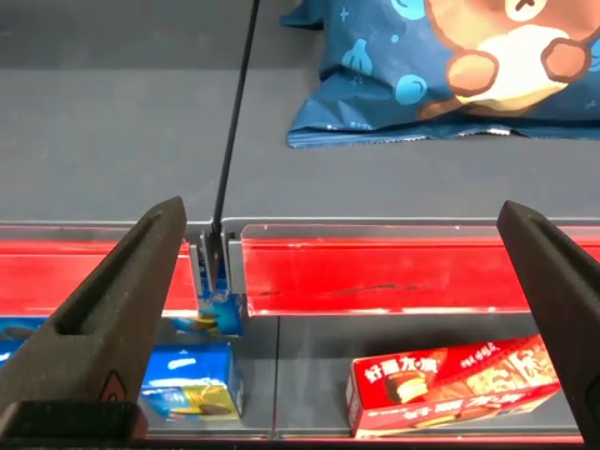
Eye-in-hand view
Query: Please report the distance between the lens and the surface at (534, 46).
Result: Roughly 18.2 cm.
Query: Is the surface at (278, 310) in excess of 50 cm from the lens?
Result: Nope.
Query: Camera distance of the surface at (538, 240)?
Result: Roughly 10.0 cm.
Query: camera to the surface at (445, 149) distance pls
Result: Roughly 22.2 cm.
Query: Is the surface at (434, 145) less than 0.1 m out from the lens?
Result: Nope.
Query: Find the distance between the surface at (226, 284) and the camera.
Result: Roughly 20.3 cm.
